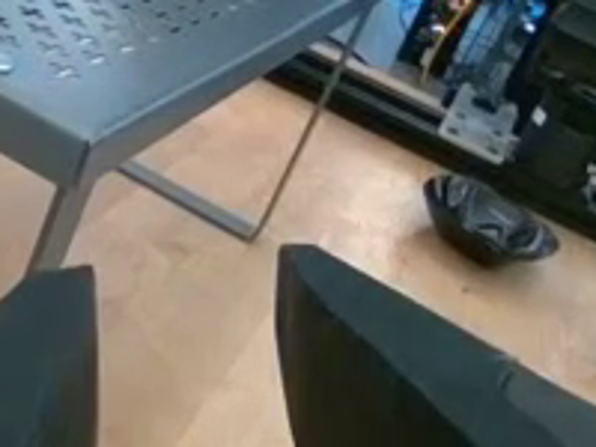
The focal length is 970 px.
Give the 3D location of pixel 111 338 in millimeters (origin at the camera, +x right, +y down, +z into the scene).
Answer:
(-74, 45, 382)

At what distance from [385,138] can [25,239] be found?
40.6 cm

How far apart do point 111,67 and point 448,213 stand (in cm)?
44.6

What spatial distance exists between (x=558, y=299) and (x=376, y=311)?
56.7cm

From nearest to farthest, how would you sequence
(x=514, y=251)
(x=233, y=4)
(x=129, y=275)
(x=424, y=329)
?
(x=424, y=329) → (x=233, y=4) → (x=129, y=275) → (x=514, y=251)

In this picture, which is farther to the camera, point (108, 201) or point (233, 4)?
point (108, 201)

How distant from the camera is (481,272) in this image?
62.2 cm

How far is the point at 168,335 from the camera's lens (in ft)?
1.317

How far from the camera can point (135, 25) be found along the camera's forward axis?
0.242 meters

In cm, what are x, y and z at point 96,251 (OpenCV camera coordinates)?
(-9.1, 1.3, 43.2)

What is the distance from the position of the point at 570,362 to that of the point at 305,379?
1.627 feet

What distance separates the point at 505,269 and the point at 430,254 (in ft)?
0.192

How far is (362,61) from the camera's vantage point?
0.854 meters

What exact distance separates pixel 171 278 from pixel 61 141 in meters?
0.267

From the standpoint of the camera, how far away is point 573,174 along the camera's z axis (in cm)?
76.3

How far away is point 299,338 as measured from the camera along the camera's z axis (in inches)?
3.91

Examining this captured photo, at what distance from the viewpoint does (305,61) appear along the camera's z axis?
0.806 metres

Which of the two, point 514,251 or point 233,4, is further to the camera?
point 514,251

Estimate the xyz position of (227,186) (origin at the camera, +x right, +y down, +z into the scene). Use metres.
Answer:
(-0.042, -0.022, 0.562)

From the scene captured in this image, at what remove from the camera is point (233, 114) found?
677 millimetres

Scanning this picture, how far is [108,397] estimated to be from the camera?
0.350 m

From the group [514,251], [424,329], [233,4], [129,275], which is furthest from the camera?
[514,251]
